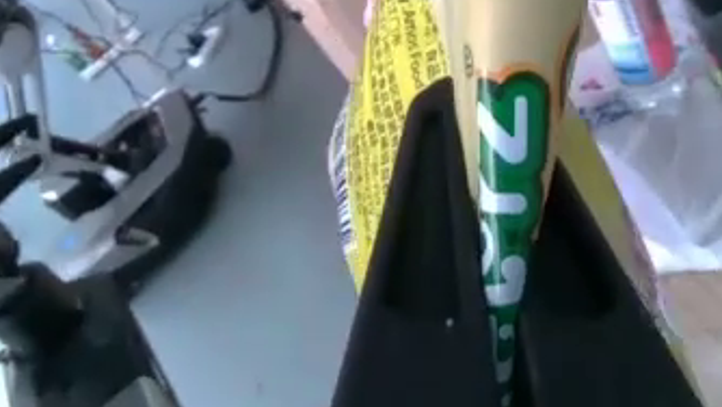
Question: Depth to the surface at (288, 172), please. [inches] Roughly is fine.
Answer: approx. 80 in

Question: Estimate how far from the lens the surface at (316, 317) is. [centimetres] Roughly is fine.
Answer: approx. 169 cm

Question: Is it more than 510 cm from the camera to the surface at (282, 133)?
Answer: no

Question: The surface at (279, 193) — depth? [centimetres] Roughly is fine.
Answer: approx. 200 cm

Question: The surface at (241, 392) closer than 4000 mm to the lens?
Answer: yes

